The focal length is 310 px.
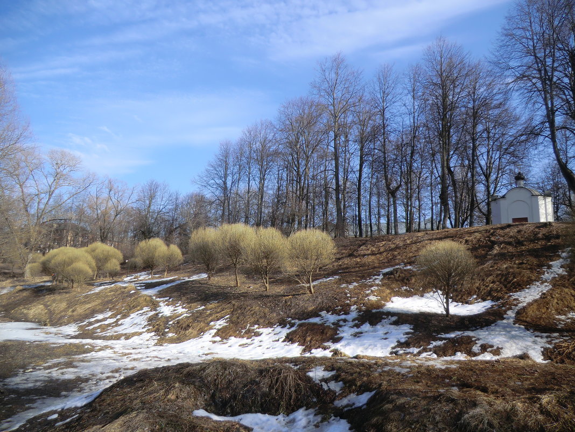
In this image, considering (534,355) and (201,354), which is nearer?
(534,355)

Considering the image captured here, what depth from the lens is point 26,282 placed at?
3228cm

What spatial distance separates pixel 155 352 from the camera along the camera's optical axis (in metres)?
11.5

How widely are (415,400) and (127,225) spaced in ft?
205

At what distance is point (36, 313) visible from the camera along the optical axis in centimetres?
2231

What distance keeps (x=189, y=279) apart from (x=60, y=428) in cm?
2124

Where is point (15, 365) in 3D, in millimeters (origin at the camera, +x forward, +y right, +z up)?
(9734, -8472, -4659)

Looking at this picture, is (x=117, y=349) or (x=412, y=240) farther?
(x=412, y=240)

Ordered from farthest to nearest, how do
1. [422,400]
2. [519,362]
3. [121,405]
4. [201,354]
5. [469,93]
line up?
[469,93]
[201,354]
[519,362]
[121,405]
[422,400]

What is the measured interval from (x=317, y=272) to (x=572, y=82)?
1427cm

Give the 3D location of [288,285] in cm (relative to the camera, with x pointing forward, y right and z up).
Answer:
(1762, 5, -391)

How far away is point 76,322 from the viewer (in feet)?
63.0

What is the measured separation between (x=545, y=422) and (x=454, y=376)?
185 centimetres

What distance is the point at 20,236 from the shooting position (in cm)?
2162

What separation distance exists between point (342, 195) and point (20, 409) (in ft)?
85.6

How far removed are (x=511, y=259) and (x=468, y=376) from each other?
9786 millimetres

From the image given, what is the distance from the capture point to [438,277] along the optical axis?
397 inches

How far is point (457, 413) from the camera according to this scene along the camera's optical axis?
135 inches

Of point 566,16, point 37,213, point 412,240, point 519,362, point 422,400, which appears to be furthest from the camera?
point 37,213

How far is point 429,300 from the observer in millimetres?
11945

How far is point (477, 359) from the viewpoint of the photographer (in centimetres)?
739

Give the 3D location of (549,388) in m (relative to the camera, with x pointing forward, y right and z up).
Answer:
(4.22, 3.54, -2.32)
